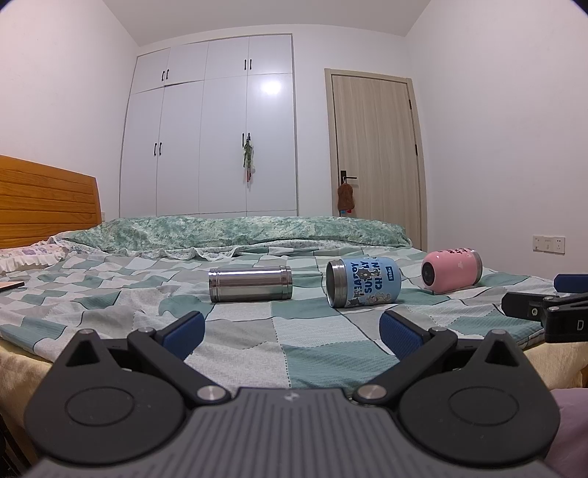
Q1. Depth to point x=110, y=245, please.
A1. Close to 111.9 cm.

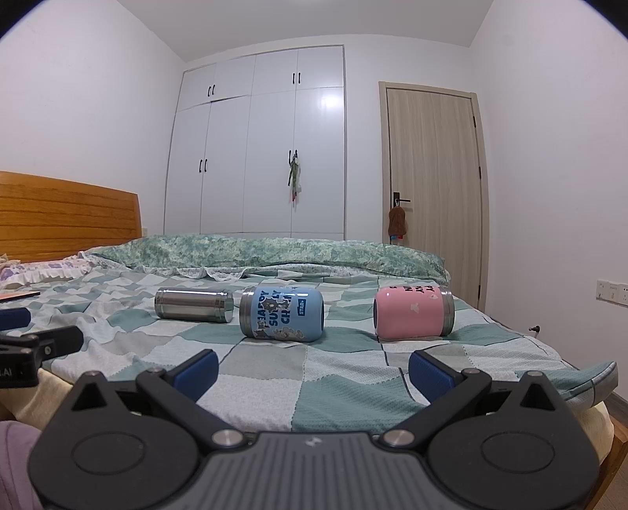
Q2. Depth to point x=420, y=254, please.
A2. Close to 121.0 cm.

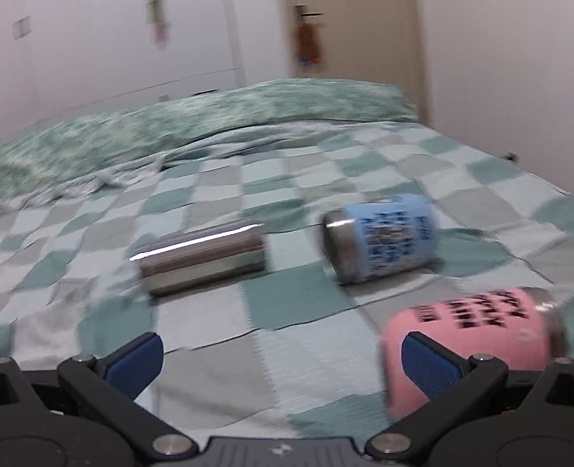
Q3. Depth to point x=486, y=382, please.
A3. Close to 8.0 cm.

